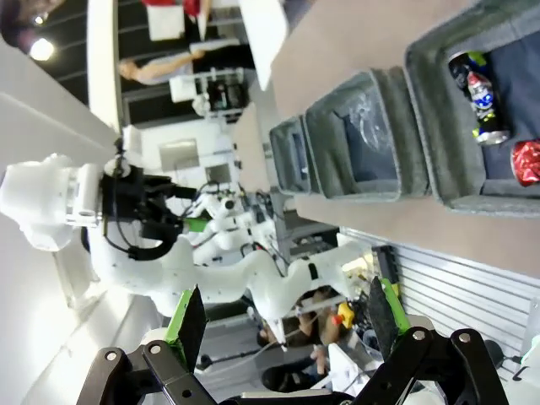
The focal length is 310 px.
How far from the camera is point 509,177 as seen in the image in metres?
0.30

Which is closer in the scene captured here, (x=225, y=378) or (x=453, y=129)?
(x=453, y=129)

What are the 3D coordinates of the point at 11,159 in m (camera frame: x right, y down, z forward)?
(-2.010, -0.407, 1.781)

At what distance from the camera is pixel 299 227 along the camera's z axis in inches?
83.06

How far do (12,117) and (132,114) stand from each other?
4112 millimetres

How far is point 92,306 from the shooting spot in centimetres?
268.2

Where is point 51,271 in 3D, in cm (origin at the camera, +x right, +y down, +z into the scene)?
(-181.8, 49.5, 209.7)

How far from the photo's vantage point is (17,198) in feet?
1.12

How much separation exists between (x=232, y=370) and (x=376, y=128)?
4.46 m

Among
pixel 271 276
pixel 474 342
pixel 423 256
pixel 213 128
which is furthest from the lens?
pixel 213 128

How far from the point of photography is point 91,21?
404.9 centimetres

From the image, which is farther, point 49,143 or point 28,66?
point 49,143

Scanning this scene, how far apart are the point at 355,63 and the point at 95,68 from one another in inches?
216.89

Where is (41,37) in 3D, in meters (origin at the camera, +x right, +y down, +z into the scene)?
(-4.030, -3.099, 3.738)

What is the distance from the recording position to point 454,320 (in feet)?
2.04

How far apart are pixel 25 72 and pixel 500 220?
130.14 inches

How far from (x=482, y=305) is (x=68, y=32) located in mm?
6217

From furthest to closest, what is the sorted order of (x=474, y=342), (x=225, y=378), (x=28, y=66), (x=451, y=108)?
(x=225, y=378), (x=28, y=66), (x=451, y=108), (x=474, y=342)

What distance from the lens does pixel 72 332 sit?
212.3 centimetres

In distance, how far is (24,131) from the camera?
2.04 meters

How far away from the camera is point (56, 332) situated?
186.8cm

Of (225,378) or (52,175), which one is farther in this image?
(225,378)

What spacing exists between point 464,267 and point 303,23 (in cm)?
75.3
